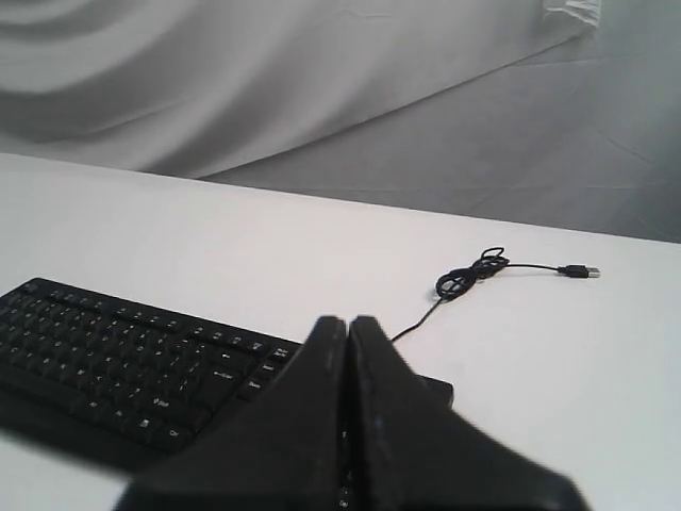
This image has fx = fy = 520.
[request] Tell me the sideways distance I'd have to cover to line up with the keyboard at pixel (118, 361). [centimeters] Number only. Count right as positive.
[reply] -17.3
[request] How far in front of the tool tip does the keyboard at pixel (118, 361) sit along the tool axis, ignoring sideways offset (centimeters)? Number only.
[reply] 25.8
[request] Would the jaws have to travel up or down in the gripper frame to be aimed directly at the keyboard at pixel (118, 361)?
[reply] down
